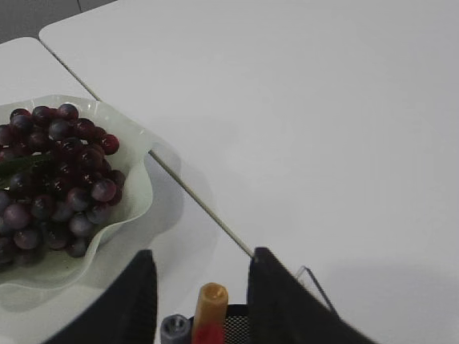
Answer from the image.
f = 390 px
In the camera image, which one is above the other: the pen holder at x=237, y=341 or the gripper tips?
the gripper tips
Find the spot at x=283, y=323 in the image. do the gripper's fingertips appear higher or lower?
higher
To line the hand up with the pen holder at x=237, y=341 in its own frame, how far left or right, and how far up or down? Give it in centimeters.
right by 1.8cm; down by 7.5cm
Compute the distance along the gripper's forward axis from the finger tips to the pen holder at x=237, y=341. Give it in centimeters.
3.8cm
